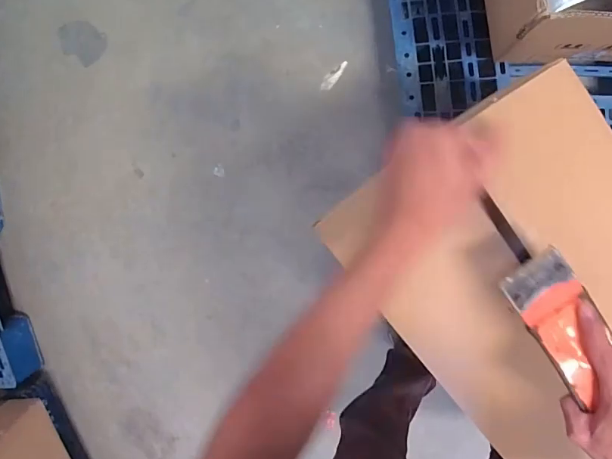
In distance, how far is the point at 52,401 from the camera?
4.572ft

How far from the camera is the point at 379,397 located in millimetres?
772

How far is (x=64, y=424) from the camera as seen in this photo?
55.84 inches

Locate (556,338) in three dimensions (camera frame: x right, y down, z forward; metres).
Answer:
(0.189, 0.079, 0.309)

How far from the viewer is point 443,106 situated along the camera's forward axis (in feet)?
2.61

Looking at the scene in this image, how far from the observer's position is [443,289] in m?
0.44

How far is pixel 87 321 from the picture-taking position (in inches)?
50.55

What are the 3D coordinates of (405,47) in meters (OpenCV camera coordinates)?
(0.159, -0.334, 0.787)

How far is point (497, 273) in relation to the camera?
1.325ft

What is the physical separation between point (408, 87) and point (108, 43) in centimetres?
85.9

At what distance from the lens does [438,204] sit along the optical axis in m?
0.34

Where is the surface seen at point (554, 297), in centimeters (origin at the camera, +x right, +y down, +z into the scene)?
(18.9, 4.8, 31.8)

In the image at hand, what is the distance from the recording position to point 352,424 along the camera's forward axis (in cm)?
71.6
